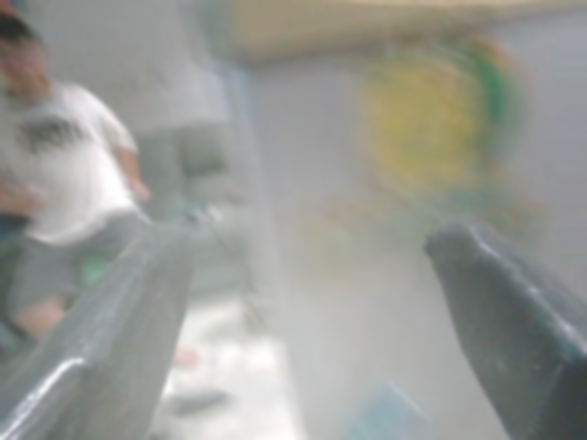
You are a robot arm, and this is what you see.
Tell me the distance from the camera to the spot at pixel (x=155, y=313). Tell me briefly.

Looks like 72 millimeters.

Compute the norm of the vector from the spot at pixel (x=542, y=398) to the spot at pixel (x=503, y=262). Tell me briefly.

24 millimeters or so.

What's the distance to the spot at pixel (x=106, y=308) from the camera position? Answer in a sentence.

That's 61 millimeters.

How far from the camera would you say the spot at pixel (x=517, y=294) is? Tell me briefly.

Around 65 millimeters.

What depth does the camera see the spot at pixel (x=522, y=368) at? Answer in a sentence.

The spot at pixel (x=522, y=368) sits about 68 millimeters away.

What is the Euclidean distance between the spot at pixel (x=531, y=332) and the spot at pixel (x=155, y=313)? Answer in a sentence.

It's about 68 millimeters.

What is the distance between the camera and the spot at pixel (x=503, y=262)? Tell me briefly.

Somewhere near 73 millimeters.

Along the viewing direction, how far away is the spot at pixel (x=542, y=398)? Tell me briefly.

Roughly 64 millimeters from the viewpoint.

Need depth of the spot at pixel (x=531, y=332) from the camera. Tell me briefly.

About 62 millimeters.

